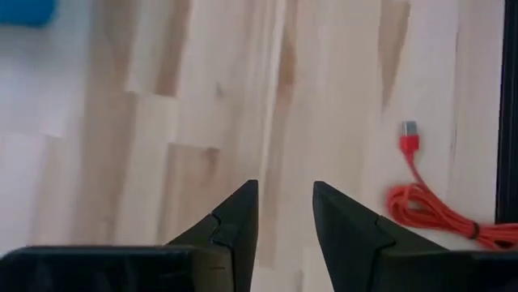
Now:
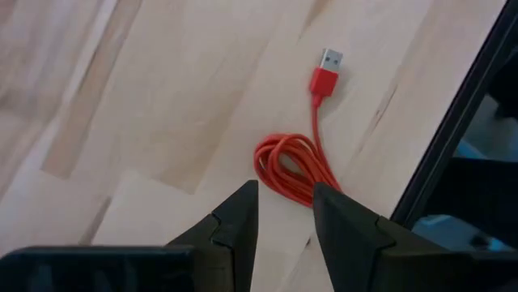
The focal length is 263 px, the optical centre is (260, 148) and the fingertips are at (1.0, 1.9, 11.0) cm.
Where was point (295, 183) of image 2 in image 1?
[424, 217]
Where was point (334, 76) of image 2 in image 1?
[416, 137]
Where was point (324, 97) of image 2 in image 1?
[414, 152]
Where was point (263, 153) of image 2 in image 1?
[394, 204]
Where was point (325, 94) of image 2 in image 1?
[415, 150]
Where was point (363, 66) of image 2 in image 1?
[429, 122]
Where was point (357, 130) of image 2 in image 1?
[443, 164]
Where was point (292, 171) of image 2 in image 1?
[418, 209]
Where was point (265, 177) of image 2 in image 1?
[401, 220]
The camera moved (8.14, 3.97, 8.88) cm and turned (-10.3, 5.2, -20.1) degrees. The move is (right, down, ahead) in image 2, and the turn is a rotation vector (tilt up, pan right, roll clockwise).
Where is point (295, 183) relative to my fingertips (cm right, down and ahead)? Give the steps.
In image 1: (424, 217)
Lens distortion: small
Corrected for the turn = (424, 217) rotated by (10.3, -5.2, 20.1) degrees = (364, 210)
Shift in x = 364 - 295 = 69 px
Pixels from centre = 364 - 260 = 104 px
Depth = (focal length × move right - pixels from centre × move ahead) / shift = (263 × 8.14 - 104 × 8.88) / 69 = (2140.82 - 923.52) / 69 = 1217.3 / 69 = 17.6 cm
Right of the camera = (x - centre x) × depth / focal length = (295 - 260) × 17.6 / 263 = 2.3 cm
Down from the camera = (y - centre y) × depth / focal length = (183 - 148) × 17.6 / 263 = 2.3 cm
From the fingertips = (right, down, depth) - fingertips = (2.3, 2.3, 17.6) - (1.0, 1.9, 11.0) = (1.3, 0.4, 6.6) cm
Between the fingers? no
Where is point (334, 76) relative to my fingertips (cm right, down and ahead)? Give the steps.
In image 1: (416, 137)
Lens distortion: small
Corrected for the turn = (416, 137) rotated by (10.3, -5.2, 20.1) degrees = (389, 140)
Shift in y = 140 - 76 = 64 px
Pixels from centre = 140 - 148 = -8 px
Depth = (focal length × move down - pixels from centre × move ahead) / shift = (263 × 3.97 - (-8) × 8.88) / 64 = (1044.11 - (-71.04)) / 64 = 1115.15 / 64 = 17.4 cm
Right of the camera = (x - centre x) × depth / focal length = (334 - 260) × 17.4 / 263 = 4.9 cm
Down from the camera = (y - centre y) × depth / focal length = (76 - 148) × 17.4 / 263 = -4.8 cm
From the fingertips = (right, down, depth) - fingertips = (4.9, -4.8, 17.4) - (1.0, 1.9, 11.0) = (3.9, -6.7, 6.4) cm
Between the fingers? no
